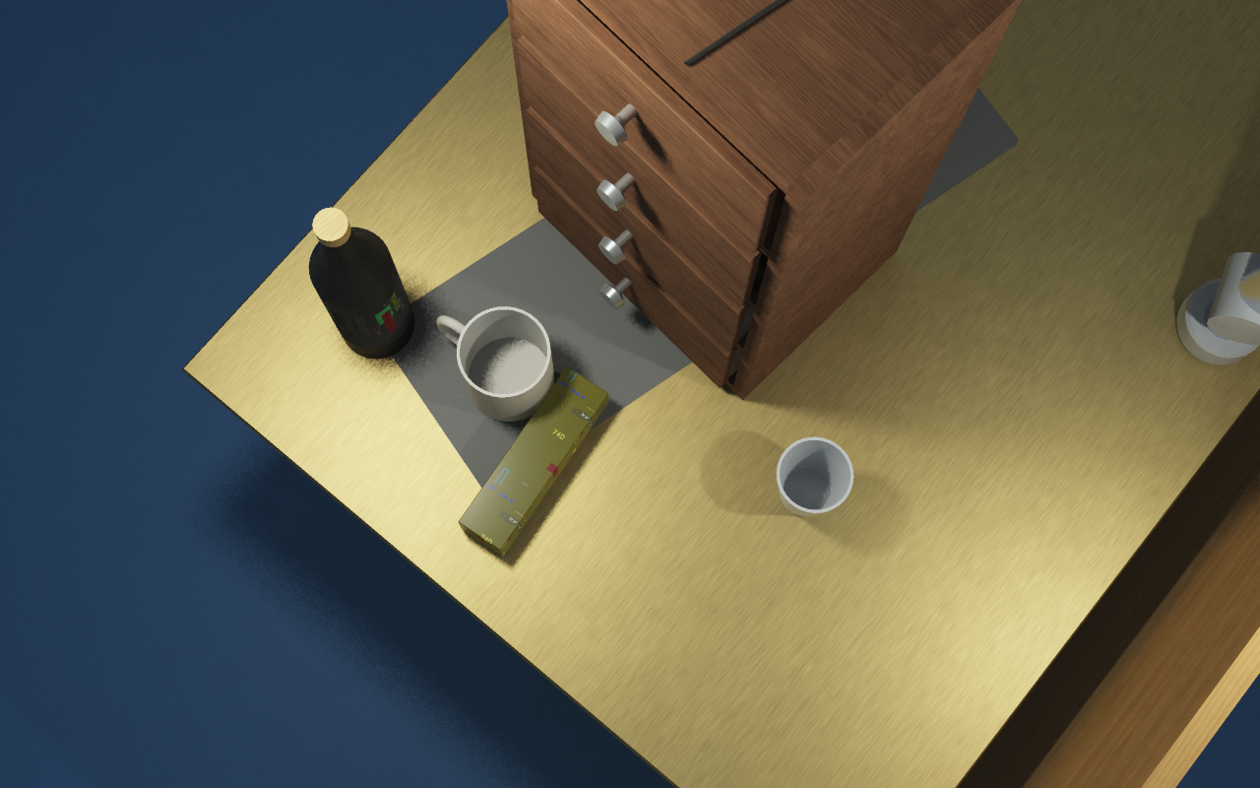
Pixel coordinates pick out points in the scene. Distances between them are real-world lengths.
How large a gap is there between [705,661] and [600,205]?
18.02 inches

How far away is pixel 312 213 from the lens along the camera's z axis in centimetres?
243.3

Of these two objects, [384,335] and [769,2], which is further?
[384,335]

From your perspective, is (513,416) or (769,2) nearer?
(769,2)

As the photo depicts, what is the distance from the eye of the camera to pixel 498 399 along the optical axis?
5.407ft

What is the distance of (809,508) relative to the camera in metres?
1.716

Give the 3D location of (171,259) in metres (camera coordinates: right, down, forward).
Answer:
(-0.639, -0.187, 2.415)

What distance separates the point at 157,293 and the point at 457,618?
2.032 feet

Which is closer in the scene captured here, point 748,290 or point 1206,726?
point 1206,726

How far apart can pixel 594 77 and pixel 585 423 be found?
0.479 metres

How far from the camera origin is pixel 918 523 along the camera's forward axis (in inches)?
67.62

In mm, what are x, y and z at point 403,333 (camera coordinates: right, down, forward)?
(-225, -60, 1721)

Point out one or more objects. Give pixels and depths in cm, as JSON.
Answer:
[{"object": "mug", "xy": [502, 361], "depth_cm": 174.9}, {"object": "bottle", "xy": [359, 287], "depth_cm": 155.5}]

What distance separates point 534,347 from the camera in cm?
175.3

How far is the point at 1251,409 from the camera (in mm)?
2138

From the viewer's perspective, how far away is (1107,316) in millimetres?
1770

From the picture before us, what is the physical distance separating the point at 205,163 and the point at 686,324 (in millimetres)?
1072

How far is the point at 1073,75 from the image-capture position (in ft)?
6.015
